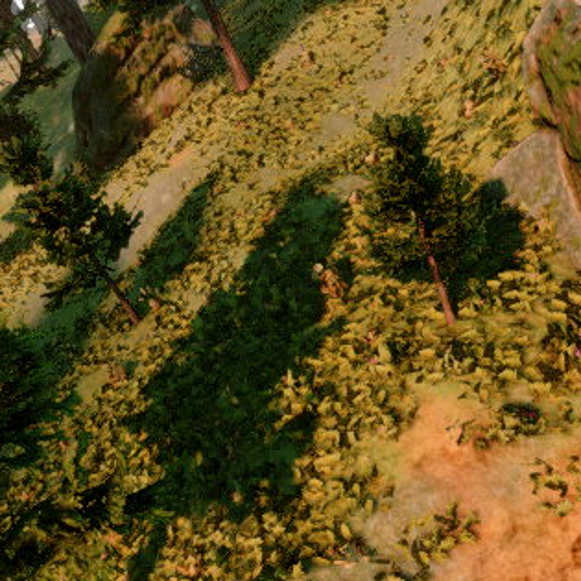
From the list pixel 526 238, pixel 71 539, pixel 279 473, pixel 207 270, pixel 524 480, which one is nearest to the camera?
pixel 71 539

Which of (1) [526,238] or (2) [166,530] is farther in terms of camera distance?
(1) [526,238]

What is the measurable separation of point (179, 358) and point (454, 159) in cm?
838

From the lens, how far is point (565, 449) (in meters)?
8.23

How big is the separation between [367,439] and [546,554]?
2929 millimetres

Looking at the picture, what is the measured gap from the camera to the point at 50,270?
27604 mm

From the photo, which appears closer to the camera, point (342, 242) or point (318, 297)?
point (318, 297)

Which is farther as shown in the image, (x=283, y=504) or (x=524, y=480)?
(x=283, y=504)

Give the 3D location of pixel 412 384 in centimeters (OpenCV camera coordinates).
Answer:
(194, 155, 958)

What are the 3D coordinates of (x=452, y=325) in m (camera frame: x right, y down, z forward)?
(2.72, 0.63, 10.11)

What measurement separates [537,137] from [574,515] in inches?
280

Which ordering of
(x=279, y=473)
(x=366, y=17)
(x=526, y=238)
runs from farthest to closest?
(x=366, y=17) > (x=526, y=238) > (x=279, y=473)

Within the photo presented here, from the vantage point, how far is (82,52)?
3280cm

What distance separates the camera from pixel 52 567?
38.1 ft

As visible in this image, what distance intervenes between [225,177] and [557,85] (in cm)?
1259

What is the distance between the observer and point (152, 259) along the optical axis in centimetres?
2065

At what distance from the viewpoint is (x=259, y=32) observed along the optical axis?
2998 centimetres

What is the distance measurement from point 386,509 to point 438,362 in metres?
2.46

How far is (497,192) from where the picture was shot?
12757 mm

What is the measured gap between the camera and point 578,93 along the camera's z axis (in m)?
9.69

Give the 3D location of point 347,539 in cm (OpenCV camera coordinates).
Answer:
(81, 362, 836)

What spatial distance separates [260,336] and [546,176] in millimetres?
6323

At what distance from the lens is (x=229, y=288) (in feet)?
51.0
